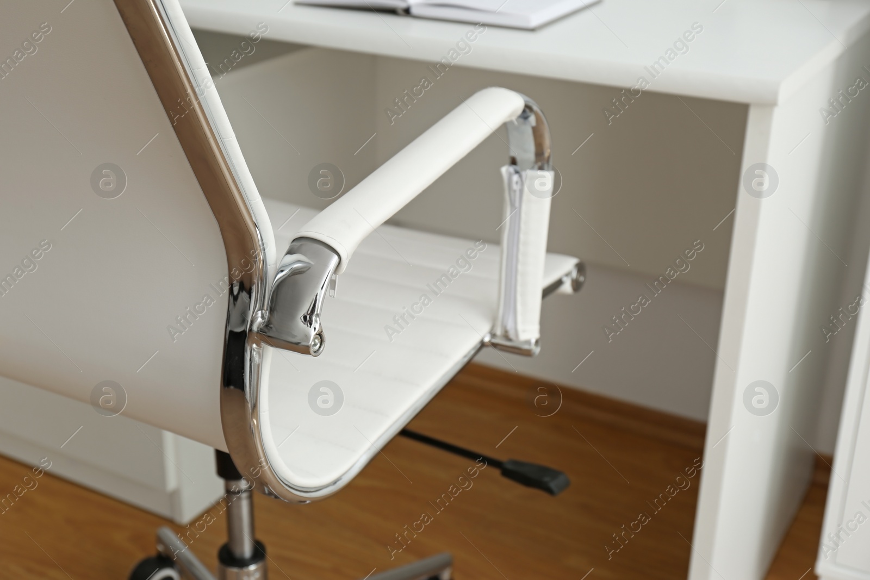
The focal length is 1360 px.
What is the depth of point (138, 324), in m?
1.195
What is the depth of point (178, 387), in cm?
120.9
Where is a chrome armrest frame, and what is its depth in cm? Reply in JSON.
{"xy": [522, 160], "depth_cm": 142.1}
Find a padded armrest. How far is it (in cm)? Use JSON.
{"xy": [411, 172], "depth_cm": 123.0}
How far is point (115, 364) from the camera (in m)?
1.223
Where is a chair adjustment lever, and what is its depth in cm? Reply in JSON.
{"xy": [507, 467], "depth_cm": 165.8}
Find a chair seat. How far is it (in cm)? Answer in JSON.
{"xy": [378, 345], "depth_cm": 144.7}
